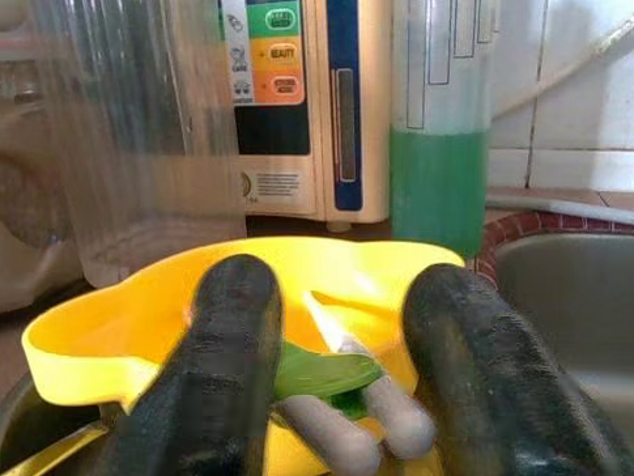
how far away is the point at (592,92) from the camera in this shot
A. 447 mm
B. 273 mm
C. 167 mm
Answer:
A
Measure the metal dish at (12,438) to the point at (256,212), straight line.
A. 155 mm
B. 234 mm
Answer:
B
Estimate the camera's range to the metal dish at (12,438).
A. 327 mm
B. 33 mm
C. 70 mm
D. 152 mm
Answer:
D
